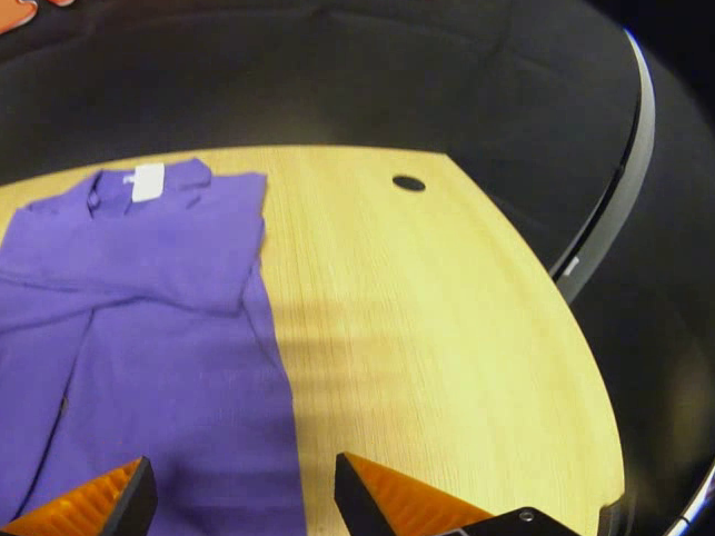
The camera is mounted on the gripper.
1. What depth would a depth sensor at the camera report for the point at [236, 426], in millimeters? Number only.
220
2. Is it the case that the point at [384, 435] is closer to the camera than the point at [387, 68]? Answer yes or no.
yes
3. Which of these two is further from the camera: the point at [325, 446], the point at [357, 99]?
point at [357, 99]
4. Tell me if the point at [329, 430] is beyond 570mm from the camera. Answer yes or no.
no
5. The point at [100, 398] — depth, in millimeters? Number only.
200
